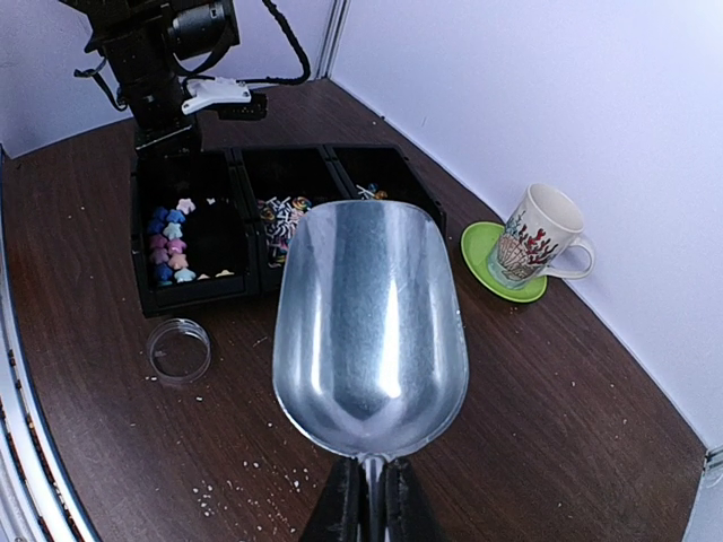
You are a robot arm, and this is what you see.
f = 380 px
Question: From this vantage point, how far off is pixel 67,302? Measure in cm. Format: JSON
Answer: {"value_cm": 33.6}

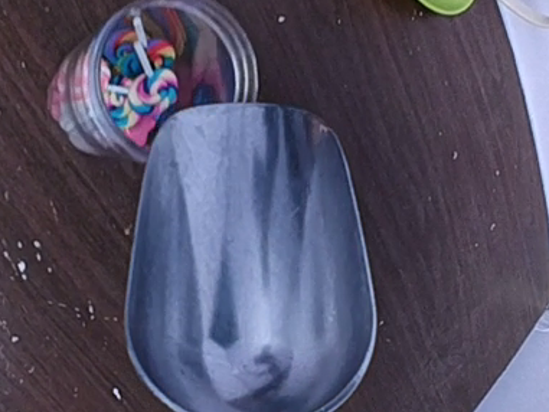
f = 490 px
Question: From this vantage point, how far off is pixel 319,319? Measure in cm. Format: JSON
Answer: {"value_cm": 12.0}

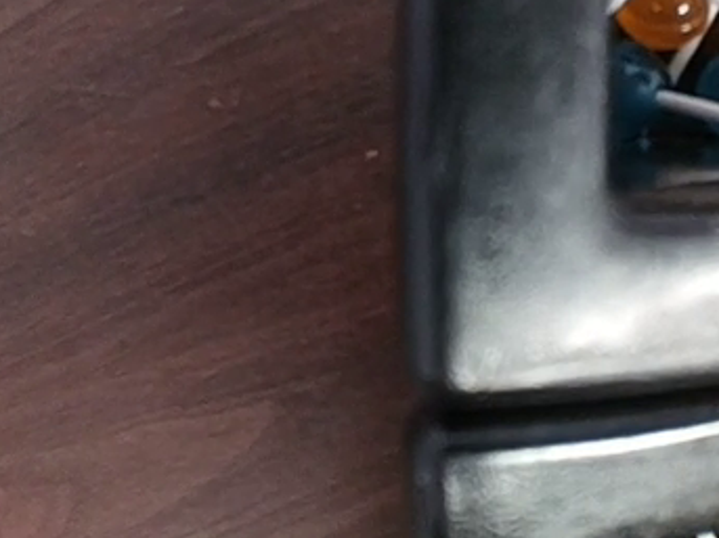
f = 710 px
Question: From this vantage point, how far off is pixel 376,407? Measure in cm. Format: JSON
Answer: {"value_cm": 18.8}

